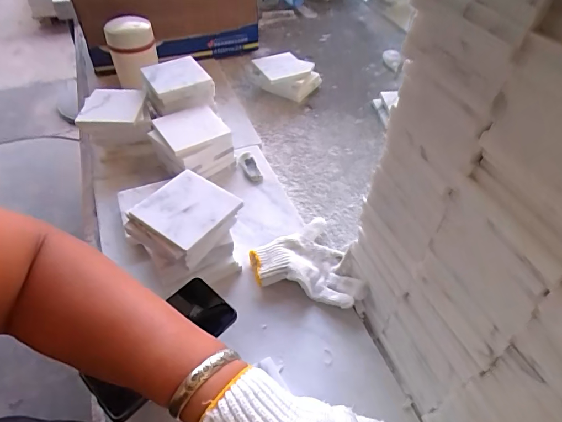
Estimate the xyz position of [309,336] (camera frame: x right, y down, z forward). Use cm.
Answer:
(3.7, 16.1, 51.2)

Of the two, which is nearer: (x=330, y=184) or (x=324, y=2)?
(x=330, y=184)

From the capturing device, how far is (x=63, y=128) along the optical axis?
6.777 ft

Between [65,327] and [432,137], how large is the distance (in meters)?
0.323

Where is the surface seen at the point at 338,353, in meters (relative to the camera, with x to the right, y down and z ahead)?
(0.072, 0.177, 0.497)

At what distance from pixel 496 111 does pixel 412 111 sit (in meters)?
0.094

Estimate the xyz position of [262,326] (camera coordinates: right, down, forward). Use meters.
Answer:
(-0.024, 0.150, 0.519)

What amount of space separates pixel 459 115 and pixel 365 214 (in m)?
0.189

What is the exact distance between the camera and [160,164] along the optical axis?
0.726 metres

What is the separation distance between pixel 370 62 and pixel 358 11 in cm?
24.7

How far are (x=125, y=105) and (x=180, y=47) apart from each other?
335mm

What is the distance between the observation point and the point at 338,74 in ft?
3.370

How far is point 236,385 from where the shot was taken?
24.7cm

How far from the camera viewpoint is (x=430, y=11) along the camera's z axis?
11.02 inches

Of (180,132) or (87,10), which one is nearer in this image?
(180,132)

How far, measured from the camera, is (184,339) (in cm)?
27.2

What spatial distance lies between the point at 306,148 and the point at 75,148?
166.5cm

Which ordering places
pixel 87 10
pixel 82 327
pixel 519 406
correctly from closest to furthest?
pixel 82 327, pixel 519 406, pixel 87 10

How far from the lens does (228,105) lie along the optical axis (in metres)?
0.839

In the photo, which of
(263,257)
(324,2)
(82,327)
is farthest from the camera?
(324,2)

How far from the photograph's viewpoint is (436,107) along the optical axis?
1.063 ft

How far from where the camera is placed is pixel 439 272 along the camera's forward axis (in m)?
0.364

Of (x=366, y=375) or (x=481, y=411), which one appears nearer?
(x=481, y=411)
